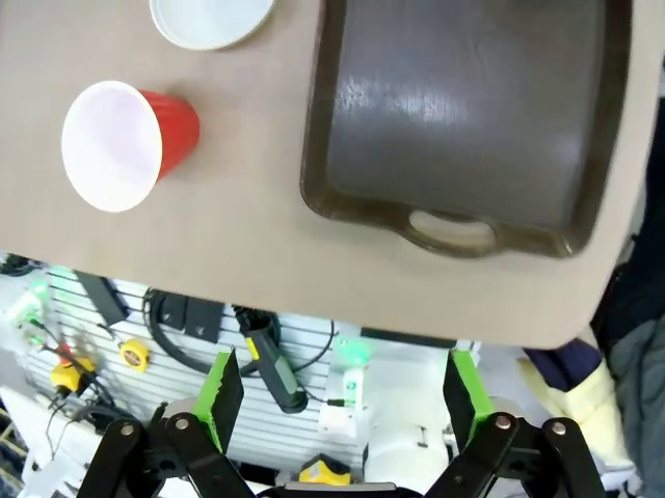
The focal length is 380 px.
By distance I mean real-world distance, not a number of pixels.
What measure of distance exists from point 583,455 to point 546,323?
1.195 feet

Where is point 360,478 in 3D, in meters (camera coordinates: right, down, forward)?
(0.057, 0.477, 0.714)

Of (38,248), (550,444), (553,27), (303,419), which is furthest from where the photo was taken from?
(303,419)

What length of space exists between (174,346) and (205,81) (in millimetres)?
475

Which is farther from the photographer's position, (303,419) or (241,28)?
(303,419)

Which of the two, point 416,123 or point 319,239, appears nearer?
point 416,123

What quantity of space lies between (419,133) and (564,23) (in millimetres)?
185

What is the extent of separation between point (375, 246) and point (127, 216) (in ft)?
0.893

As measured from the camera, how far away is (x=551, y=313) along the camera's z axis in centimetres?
38.0

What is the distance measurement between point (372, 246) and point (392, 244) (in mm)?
19

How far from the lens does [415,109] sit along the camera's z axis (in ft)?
1.001

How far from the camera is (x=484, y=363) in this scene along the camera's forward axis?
1.311m

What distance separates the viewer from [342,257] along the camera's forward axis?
37.3 cm

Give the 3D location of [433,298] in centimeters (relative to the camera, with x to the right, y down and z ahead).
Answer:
(10.5, 4.3, 38.3)

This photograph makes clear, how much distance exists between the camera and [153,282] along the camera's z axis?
15.98 inches

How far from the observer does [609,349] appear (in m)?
0.869

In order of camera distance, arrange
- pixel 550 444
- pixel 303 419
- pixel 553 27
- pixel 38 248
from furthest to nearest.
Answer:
pixel 303 419, pixel 38 248, pixel 553 27, pixel 550 444

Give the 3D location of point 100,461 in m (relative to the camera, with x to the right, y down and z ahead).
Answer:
(-0.058, 0.051, 0.071)

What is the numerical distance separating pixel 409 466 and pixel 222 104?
445 mm

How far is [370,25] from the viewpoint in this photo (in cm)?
27.8

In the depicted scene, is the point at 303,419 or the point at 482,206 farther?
the point at 303,419

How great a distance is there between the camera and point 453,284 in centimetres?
37.5

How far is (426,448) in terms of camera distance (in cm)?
42.2
